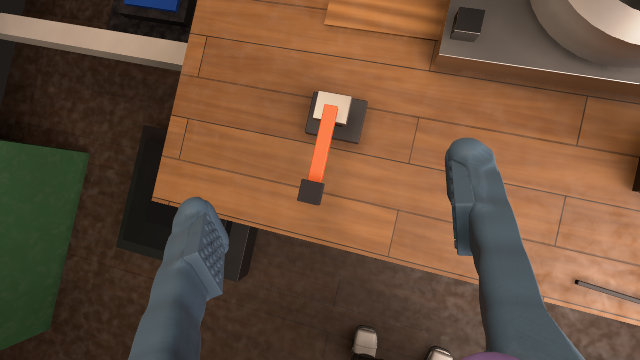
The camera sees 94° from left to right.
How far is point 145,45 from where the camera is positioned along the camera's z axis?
1219 mm

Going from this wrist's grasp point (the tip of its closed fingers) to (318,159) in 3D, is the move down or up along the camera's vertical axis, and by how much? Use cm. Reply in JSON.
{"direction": "up", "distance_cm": 4.8}

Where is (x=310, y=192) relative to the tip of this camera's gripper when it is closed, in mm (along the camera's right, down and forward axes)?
(-22, 17, 455)

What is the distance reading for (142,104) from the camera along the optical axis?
1647 mm

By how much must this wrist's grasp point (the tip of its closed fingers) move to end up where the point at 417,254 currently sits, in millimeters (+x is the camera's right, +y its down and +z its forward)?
(218, 162, 551)

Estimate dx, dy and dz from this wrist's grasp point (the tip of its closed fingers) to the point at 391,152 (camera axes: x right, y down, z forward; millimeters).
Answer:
(164, -71, 569)

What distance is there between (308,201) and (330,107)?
193mm

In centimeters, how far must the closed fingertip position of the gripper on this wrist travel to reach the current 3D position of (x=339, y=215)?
58.8

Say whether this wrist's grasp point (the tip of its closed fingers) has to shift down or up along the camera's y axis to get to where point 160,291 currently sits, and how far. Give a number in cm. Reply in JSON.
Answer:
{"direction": "down", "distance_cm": 2.8}

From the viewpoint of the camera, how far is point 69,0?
5.724ft

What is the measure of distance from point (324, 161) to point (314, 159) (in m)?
0.02

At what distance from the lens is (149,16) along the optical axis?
4.788 ft

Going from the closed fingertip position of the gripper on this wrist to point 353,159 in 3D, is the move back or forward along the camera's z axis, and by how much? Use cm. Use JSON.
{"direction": "forward", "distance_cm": 58.2}

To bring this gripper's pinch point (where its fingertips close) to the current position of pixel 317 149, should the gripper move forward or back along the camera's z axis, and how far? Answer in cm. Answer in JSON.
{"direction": "forward", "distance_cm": 47.2}

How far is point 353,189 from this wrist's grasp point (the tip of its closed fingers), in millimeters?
584

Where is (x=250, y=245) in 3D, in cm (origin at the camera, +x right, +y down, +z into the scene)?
(-33.6, 31.7, 146.1)

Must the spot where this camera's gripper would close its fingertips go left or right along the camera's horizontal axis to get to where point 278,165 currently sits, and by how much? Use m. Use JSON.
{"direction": "left", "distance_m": 0.105}

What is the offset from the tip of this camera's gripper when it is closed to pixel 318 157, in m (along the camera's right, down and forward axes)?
(-0.006, -0.052, 0.471)

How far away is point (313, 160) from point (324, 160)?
0.073ft

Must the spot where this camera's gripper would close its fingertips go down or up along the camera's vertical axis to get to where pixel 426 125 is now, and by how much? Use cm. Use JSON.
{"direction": "up", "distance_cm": 13.2}
